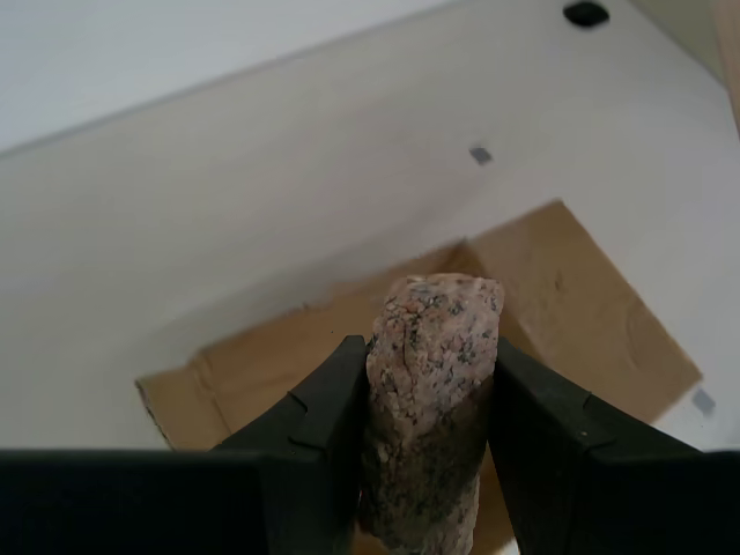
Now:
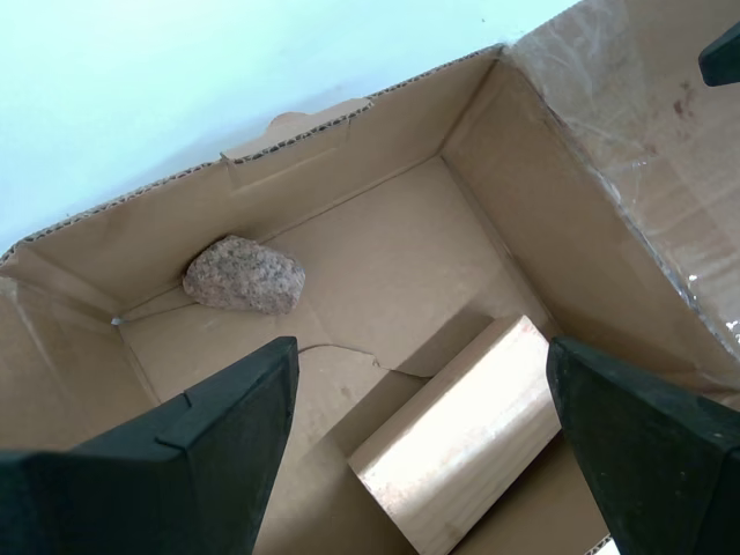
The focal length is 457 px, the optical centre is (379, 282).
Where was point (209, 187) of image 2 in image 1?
[292, 318]
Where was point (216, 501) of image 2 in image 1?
on the gripper
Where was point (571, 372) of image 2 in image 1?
on the gripper
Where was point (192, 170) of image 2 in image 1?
[288, 311]
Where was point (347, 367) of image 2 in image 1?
hidden
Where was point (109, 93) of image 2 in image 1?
[217, 243]
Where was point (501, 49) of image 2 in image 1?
[463, 240]
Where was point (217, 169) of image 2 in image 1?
[300, 310]
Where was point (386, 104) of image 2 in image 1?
[394, 272]
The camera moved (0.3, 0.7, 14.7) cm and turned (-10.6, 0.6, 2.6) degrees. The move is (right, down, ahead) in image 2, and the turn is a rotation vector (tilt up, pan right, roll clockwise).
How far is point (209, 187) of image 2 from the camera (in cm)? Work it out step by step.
In image 1: (292, 318)
Lens distortion: small
With the camera's turn undone = (292, 318) rotated by (10.6, -0.6, -2.6) degrees = (287, 237)
Shift in x = 287 - 209 = 78 px
Pixels from centre = 287 - 379 = -92 px
Depth = (focal length × move right - pixels from centre × move ahead) / shift = (457 × 0.3 - (-92) × 14.7) / 78 = (137.1 - (-1352.4)) / 78 = 1489.5 / 78 = 19.1 cm
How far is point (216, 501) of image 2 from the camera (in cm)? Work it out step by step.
In image 1: it moves with the camera, so can't triangulate
Depth by eye ≈ 6.7 cm
